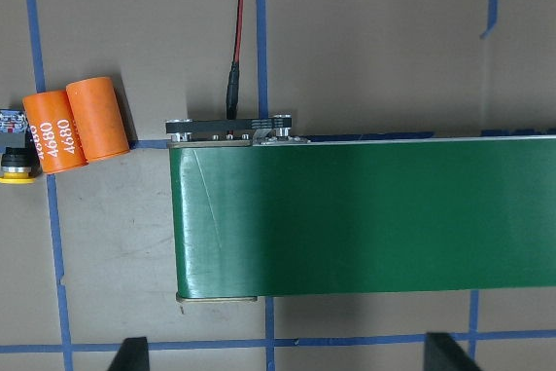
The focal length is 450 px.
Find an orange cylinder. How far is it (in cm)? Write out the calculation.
Pixel: (49, 113)
Edges: (42, 92), (65, 170)
Apparent size = √((65 - 42)² + (170 - 92)²) = 81 px
True size ≈ 8.0 cm
Depth = focal length · true size / apparent size = 450 · 8.0 / 81 = 44.4 cm
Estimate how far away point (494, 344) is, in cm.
53.8
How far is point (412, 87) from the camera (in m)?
0.489
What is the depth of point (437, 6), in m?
0.475
